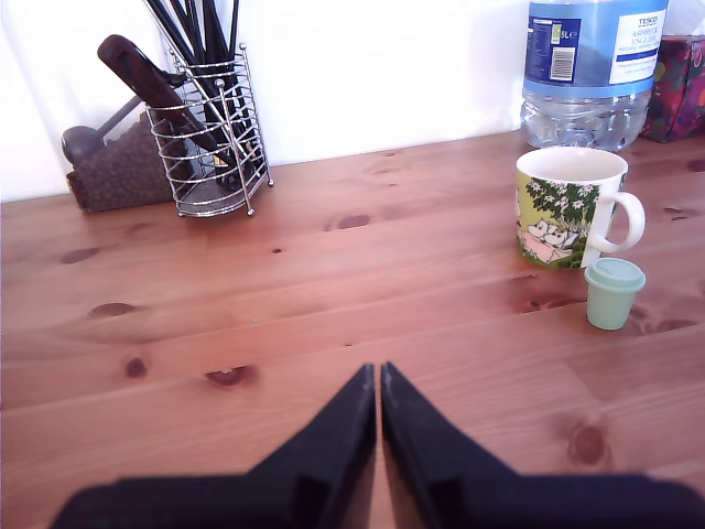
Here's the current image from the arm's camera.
1. Camera distance of point x=74, y=348? Reply in plain English.
38.2 cm.
2. Determine whether point x=399, y=358 is located at a distance greater than 60 cm from the camera. True or false?
False
3. I wonder if point x=133, y=117 is further away from the camera than point x=2, y=303. True or false?
True
4. From this vantage point, how far off is point x=196, y=249? Reply in plain English.
Depth: 50.4 cm.
5. how far between point x=159, y=299 and point x=74, y=348
Reply in plain English.
7.5 cm
6. How far does the camera sit from point x=159, y=299? Reply in plain English.
It's about 43.1 cm away.
7. If you stretched a string from point x=399, y=358 straight to point x=196, y=249, how long would it be? Reply in plain English.
Looks like 26.4 cm.
8. I want to know how far point x=30, y=233 is from the camera. Reply in plain English.
Somewhere near 57.2 cm.
